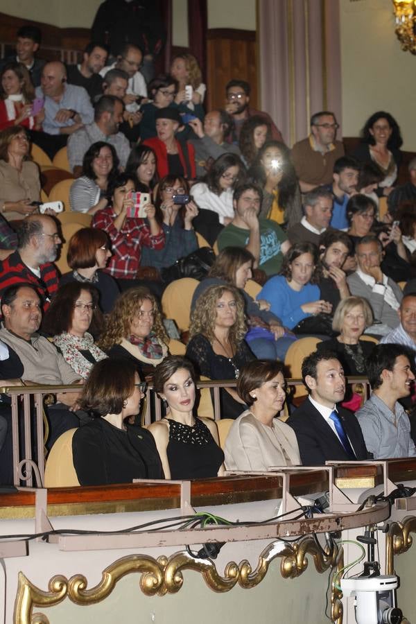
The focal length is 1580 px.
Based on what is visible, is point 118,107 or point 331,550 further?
point 118,107

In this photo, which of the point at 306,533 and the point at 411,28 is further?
the point at 411,28

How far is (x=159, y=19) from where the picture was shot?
1345 cm

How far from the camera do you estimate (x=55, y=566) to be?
11.3 ft

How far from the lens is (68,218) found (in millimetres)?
8643

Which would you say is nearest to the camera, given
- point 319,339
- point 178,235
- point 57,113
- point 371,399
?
point 371,399

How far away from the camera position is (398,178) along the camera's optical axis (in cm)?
1300

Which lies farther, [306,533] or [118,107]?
[118,107]

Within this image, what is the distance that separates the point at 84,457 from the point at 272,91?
8928mm

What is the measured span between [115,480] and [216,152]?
21.1ft

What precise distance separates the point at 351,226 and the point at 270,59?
10.4 feet

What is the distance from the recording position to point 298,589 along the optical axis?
425cm

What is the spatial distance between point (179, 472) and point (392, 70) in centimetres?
983

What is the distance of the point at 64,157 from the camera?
34.6 ft

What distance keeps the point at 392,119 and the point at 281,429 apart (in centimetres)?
744

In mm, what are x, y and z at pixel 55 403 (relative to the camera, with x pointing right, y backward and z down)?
(-567, -5887, 340)

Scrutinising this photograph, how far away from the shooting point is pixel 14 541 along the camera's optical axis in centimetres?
328

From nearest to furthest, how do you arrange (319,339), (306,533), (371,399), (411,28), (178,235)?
1. (306,533)
2. (371,399)
3. (319,339)
4. (178,235)
5. (411,28)

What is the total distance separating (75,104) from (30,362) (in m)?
5.59

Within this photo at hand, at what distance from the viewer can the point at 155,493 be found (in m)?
3.69

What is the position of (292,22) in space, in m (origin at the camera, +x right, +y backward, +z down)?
(0.69, -12.88, -2.36)

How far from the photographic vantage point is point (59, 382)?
5.95 meters

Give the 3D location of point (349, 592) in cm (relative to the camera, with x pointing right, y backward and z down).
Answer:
(40, -440, 78)
